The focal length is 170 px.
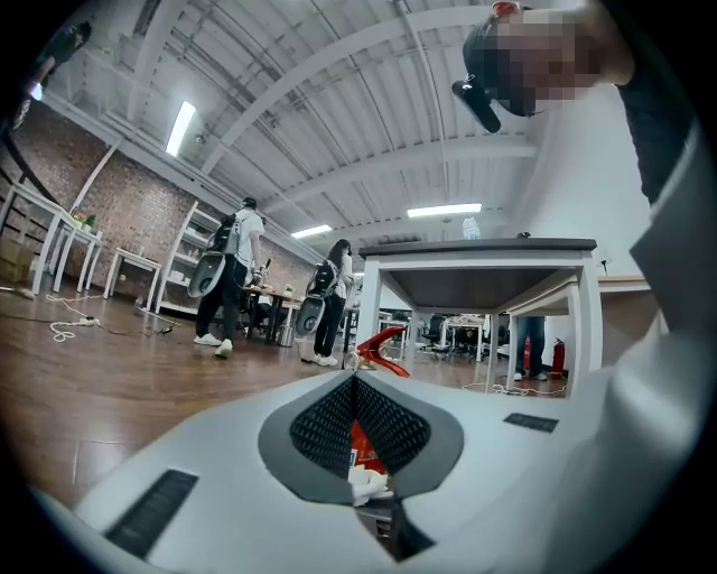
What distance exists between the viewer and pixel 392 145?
6.599 ft

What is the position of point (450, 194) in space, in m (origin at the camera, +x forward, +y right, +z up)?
(2.688, 1.769, 1.647)

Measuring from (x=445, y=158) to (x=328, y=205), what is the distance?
253.0cm

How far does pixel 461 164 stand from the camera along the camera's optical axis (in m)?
2.04

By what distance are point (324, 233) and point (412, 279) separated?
4308 mm

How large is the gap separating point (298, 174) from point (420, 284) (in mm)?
3086

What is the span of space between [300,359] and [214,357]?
35.52 inches

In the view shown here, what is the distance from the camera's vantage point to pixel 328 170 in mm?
2609

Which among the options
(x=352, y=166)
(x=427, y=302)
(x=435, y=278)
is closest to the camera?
(x=435, y=278)

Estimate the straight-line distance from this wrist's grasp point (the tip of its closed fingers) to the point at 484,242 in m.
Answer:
0.49

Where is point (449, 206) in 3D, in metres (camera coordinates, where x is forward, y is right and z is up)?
(2.285, 1.453, 1.179)

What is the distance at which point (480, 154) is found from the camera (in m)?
1.55

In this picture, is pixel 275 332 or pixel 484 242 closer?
pixel 484 242

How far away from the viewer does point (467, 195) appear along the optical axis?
8.560ft

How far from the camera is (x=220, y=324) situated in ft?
8.78

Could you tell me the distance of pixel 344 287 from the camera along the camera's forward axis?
1.94 m

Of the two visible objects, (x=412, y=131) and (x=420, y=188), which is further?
(x=420, y=188)

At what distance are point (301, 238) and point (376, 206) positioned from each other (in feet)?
8.05

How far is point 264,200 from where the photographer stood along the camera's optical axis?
345.4 cm

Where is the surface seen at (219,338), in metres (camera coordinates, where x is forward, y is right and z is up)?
(1.727, -1.708, -0.689)

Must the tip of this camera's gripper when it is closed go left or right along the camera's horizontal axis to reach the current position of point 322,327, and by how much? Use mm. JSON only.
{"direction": "left", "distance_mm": 382}

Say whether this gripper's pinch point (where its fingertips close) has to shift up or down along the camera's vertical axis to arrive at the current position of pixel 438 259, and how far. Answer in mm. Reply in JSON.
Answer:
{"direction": "up", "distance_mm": 124}

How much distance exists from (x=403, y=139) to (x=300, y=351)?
3050 mm

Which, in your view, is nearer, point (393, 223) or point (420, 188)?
point (420, 188)

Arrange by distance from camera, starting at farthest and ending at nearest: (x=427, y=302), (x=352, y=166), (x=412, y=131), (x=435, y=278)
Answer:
(x=352, y=166)
(x=412, y=131)
(x=427, y=302)
(x=435, y=278)

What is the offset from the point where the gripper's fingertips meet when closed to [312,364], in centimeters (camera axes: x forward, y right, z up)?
(151.5, -45.9, -79.6)

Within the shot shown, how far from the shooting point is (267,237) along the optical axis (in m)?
4.04
